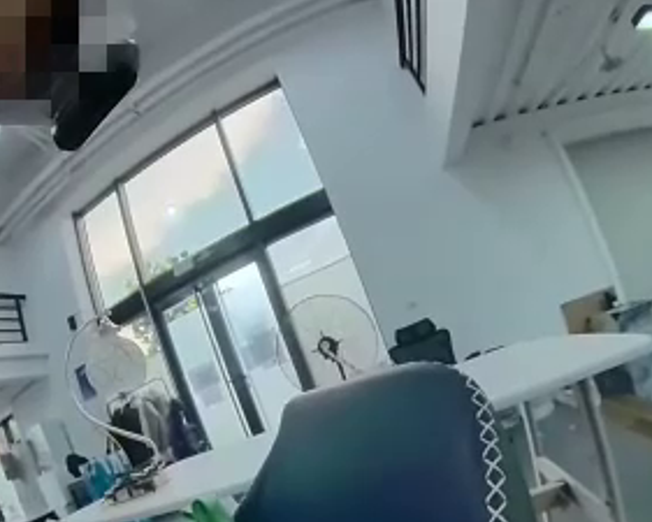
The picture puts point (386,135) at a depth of 376 cm.
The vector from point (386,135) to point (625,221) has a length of 259 cm.
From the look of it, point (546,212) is 321 cm from the camera.
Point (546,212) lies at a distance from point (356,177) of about 190 cm.
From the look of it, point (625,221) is 307 cm from the camera.
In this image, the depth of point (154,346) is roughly 409 cm.
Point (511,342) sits 299 cm from the camera.
